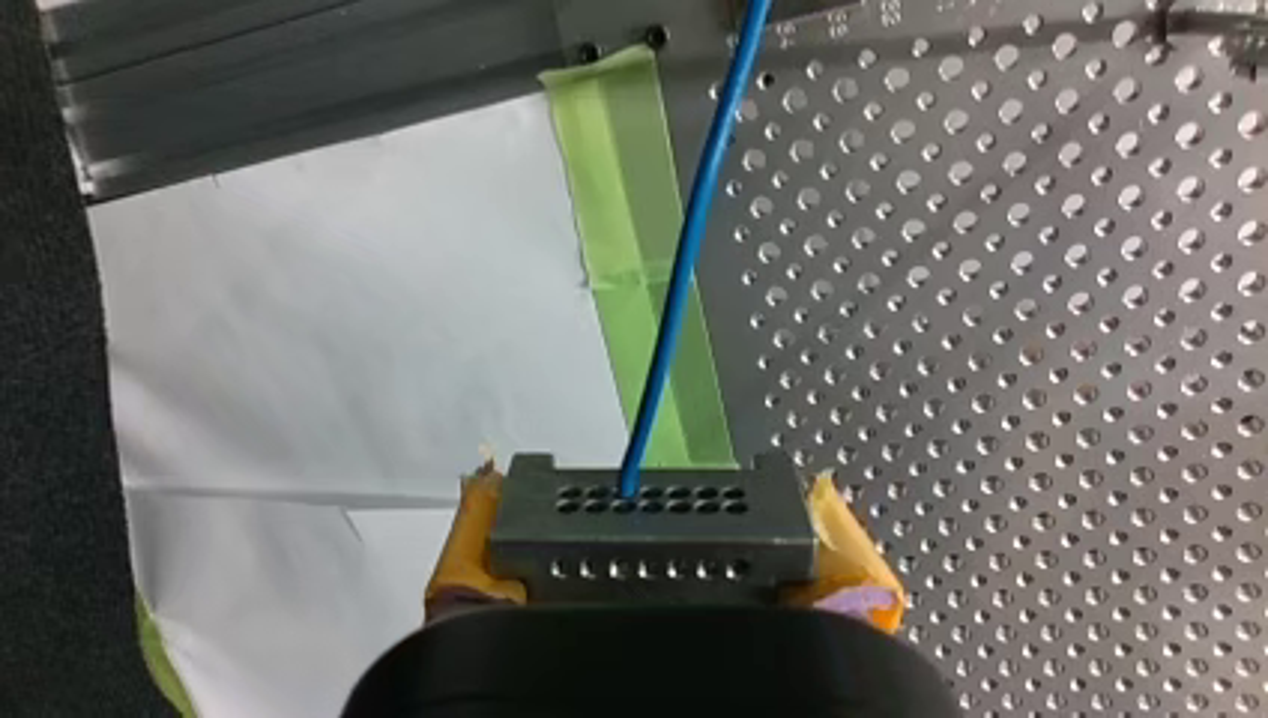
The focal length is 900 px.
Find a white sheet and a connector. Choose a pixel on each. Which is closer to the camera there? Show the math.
White sheet: pixel (327, 327), depth ≈ 47.3 cm
Connector: pixel (650, 525), depth ≈ 11.4 cm
Comparison: 11.4 < 47.3
Answer: connector
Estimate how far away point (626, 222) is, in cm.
40.2
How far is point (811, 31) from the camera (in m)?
0.353
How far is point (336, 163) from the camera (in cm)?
43.3
